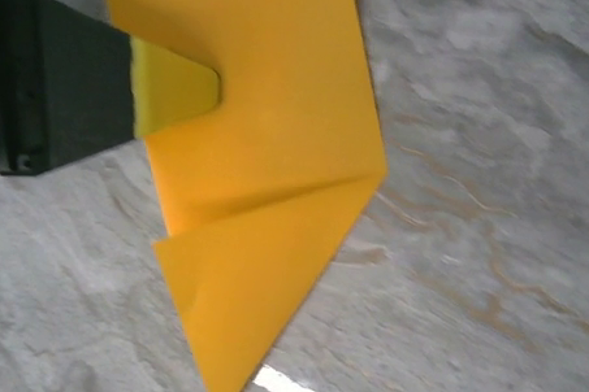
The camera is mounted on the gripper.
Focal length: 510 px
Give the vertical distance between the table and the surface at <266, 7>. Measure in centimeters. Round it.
It's 2 cm up.
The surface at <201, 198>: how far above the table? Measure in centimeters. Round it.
It's 2 cm up.
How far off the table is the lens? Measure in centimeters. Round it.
The camera is at 19 cm.
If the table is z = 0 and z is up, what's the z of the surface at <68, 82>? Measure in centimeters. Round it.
Its height is 8 cm.
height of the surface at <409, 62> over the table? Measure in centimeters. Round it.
Its height is 0 cm.
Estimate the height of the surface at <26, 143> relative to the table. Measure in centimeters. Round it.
It's 8 cm up.
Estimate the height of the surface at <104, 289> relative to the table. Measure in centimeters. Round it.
Its height is 0 cm.
